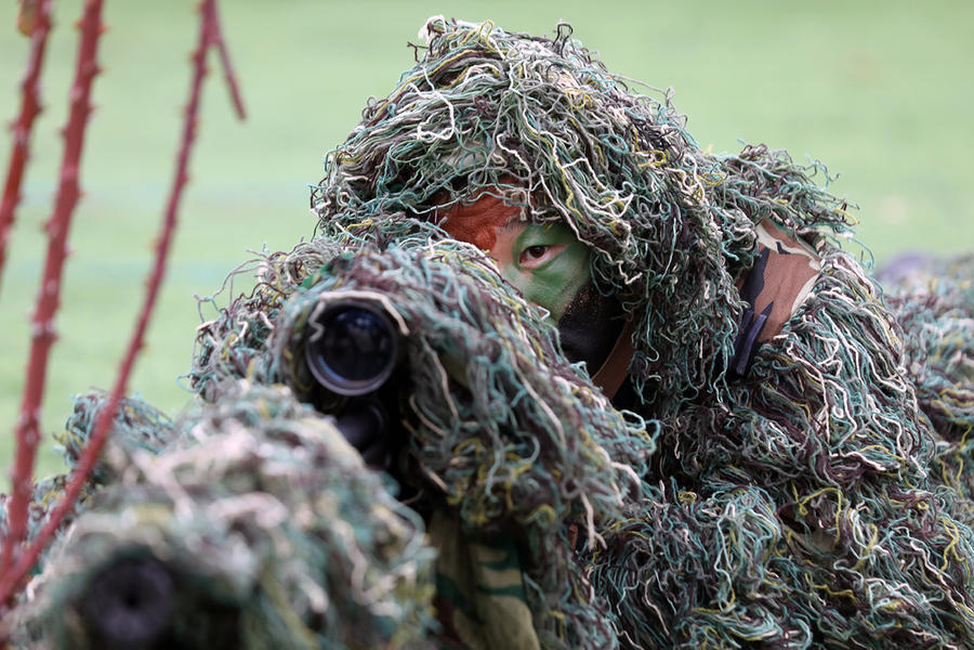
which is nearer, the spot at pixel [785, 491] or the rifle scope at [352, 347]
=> rifle scope at [352, 347]
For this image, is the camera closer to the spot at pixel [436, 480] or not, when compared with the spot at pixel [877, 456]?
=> yes
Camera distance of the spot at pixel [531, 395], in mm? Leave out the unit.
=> 982
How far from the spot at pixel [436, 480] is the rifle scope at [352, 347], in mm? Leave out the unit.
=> 93
